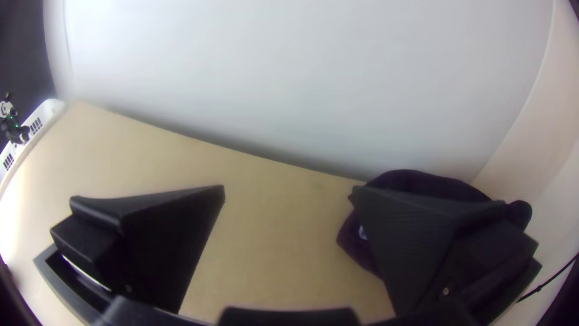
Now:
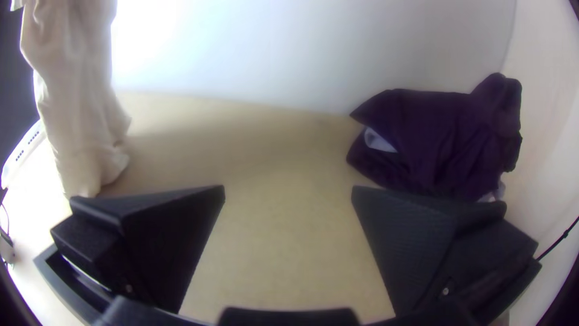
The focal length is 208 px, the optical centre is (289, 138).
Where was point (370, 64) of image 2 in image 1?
[379, 117]
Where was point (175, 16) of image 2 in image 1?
[166, 30]
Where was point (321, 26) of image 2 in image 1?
[332, 69]
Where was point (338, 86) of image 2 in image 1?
[340, 134]
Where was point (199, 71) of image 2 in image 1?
[189, 95]
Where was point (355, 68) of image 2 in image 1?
[362, 119]
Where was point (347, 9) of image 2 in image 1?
[365, 54]
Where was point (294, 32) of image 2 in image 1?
[299, 72]
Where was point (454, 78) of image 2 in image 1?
[463, 137]
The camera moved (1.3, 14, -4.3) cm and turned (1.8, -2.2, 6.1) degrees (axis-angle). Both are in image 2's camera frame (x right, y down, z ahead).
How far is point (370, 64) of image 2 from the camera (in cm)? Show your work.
Same point in image 1: (379, 117)
Lens distortion: too large to triangulate
Estimated depth: about 50.5 cm
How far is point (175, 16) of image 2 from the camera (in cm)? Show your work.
Same point in image 1: (166, 30)
Lens distortion: too large to triangulate
Estimated depth: about 48.9 cm
